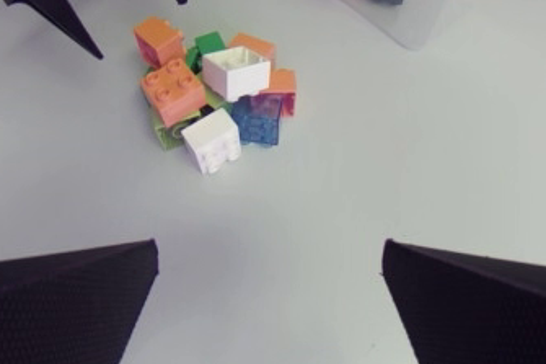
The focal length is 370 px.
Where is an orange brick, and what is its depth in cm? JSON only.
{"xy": [171, 85], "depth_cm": 22.4}
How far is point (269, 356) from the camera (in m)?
0.194
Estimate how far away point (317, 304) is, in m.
0.210
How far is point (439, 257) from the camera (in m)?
0.073
